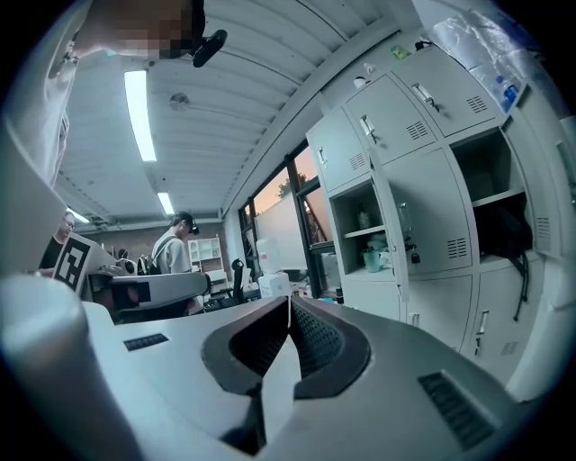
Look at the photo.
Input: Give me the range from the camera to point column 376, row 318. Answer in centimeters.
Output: 7
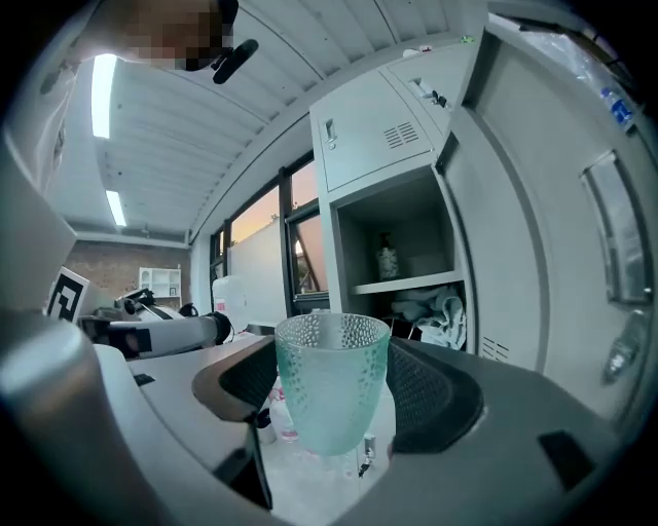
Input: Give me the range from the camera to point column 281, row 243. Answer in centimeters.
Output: 145
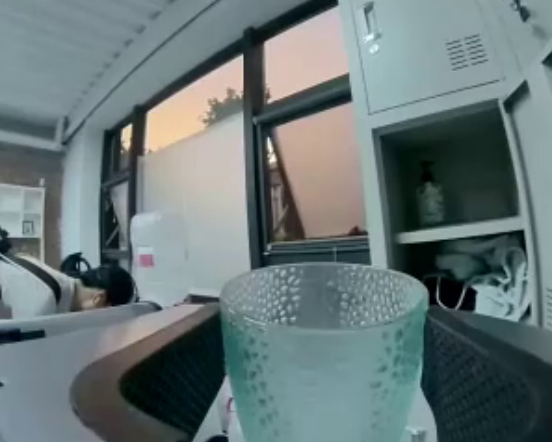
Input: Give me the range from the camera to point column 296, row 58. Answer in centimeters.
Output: 155
